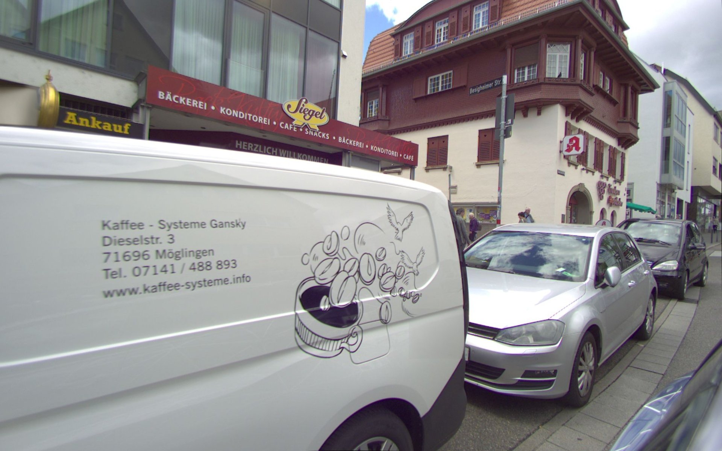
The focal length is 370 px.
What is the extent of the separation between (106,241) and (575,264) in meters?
4.89

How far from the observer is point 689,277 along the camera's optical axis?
292 inches

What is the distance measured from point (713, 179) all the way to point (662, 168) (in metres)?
14.6

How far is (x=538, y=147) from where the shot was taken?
15.8 metres

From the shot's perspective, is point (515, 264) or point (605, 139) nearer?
point (515, 264)

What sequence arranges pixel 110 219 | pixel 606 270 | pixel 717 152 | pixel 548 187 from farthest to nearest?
1. pixel 717 152
2. pixel 548 187
3. pixel 606 270
4. pixel 110 219

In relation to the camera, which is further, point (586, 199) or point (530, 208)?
point (586, 199)

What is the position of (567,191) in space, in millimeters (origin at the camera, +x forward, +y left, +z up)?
(15845, -8961, 1228)

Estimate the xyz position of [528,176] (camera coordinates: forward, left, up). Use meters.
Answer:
(16.08, -7.45, 1.84)

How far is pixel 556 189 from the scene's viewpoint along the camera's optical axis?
50.0 feet

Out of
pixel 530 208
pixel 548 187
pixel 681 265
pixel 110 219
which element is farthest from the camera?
pixel 548 187

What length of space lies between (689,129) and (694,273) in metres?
31.5

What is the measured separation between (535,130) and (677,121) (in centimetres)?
1707

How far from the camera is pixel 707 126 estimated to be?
3448cm

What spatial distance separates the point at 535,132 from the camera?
15.9m

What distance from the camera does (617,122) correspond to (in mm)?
19167

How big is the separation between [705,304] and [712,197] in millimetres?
42823

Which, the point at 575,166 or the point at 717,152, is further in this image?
the point at 717,152

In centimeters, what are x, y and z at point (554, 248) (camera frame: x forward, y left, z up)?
(568, -302, -40)

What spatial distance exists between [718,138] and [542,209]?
32.2m

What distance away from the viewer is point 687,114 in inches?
1059

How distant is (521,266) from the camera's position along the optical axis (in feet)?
16.5

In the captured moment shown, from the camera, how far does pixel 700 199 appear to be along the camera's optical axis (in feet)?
113
